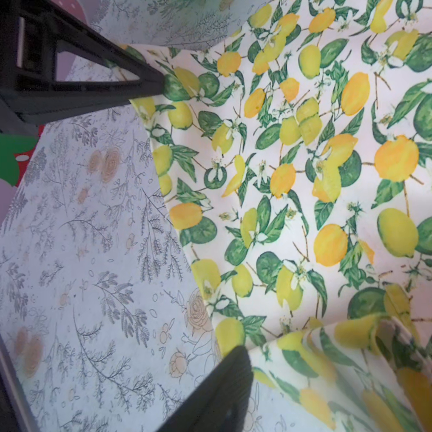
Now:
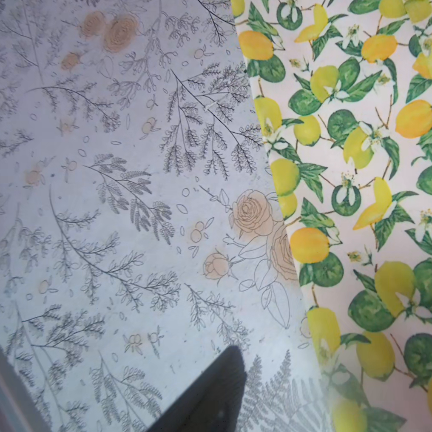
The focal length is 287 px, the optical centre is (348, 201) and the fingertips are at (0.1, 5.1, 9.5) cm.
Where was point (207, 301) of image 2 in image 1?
[173, 399]
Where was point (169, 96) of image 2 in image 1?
[141, 212]
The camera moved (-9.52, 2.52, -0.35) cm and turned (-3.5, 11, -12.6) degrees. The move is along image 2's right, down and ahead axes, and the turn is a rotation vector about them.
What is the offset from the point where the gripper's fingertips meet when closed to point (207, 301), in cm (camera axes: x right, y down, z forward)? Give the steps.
In image 1: (173, 399)
Lens distortion: small
Without the rotation = (173, 399) rotated by (3.5, -11, 12.6) degrees = (51, 351)
Shift in x = 51 - 207 = -156 px
Pixels from centre = 51 - 348 = -297 px
Depth = (focal length * move right - pixels from centre * move ahead) / shift = (287 * (-9.52) - (-297) * (-0.35)) / (-156) = (-2732.24 - 103.95) / (-156) = -2836.19 / (-156) = 18.2 cm
Right of the camera: about -9.0 cm
Down from the camera: about 5.9 cm
Offset = (right, down, depth) - fingertips = (-9.0, 5.9, 18.2) - (0.1, 5.1, 9.5) = (-9.1, 0.8, 8.7) cm
Between the fingers? no
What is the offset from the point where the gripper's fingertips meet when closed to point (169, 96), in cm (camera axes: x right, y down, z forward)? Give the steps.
In image 1: (141, 212)
Lens distortion: small
Without the rotation = (141, 212) rotated by (3.5, -11, 12.6) degrees = (47, 134)
Shift in x = 47 - 169 = -122 px
Pixels from centre = 47 - 348 = -301 px
Depth = (focal length * move right - pixels from centre * move ahead) / shift = (287 * (-9.52) - (-301) * (-0.35)) / (-122) = (-2732.24 - 105.35) / (-122) = -2837.59 / (-122) = 23.3 cm
Right of the camera: about -14.6 cm
Down from the camera: about -8.0 cm
Offset = (right, down, depth) - fingertips = (-14.6, -8.0, 23.3) - (0.1, 5.1, 9.5) = (-14.7, -13.1, 13.8) cm
Between the fingers? no
